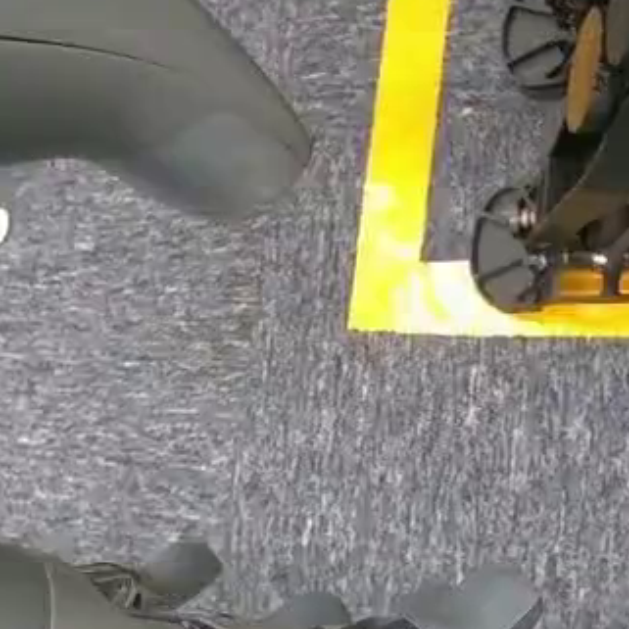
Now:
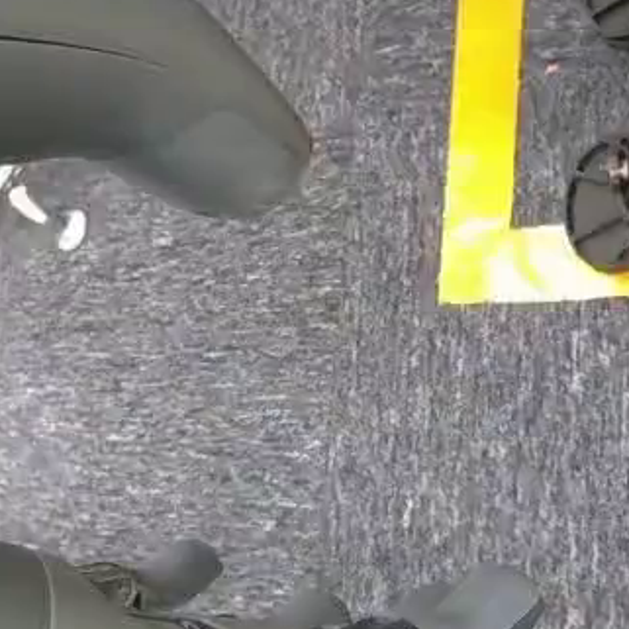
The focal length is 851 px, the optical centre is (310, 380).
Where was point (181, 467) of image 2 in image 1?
[89, 474]
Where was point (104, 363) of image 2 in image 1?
[20, 365]
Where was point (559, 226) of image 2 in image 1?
[465, 262]
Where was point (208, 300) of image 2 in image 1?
[126, 309]
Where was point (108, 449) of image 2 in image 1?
[18, 452]
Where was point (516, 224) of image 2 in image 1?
[425, 257]
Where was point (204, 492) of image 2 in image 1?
[112, 500]
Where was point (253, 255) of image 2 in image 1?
[173, 268]
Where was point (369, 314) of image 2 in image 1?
[281, 335]
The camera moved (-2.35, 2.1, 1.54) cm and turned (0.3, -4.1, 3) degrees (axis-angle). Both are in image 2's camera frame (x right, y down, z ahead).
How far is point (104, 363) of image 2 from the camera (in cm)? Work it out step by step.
Same point in image 1: (20, 365)
Lens distortion: small
Without the rotation = (20, 365) rotated by (-0.3, 4.1, -3) degrees = (86, 383)
Disparity in y = 383 − 363 = 20 px
Pixels from centre = 383 − 380 = 3 px
Depth = (focal length × move down − pixels from centre × move ahead) ÷ disparity = (851 × 2.1 − 3 × 1.54) ÷ 20 = (1787.1 − 4.62) ÷ 20 = 1782.48 ÷ 20 = 89.1 cm
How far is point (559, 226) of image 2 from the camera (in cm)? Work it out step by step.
Same point in image 1: (465, 262)
Lens distortion: small
Without the rotation = (465, 262) rotated by (-0.3, 4.1, -3) degrees = (522, 255)
Disparity in x = 522 − 559 = -37 px
Pixels from centre = 522 − 310 = 212 px
Depth = (focal length × move right − pixels from centre × move ahead) ÷ disparity = (851 × (-2.35) − 212 × 1.54) ÷ (-37) = (-1999.85 − 326.48) ÷ (-37) = -2326.33 ÷ (-37) = 62.9 cm
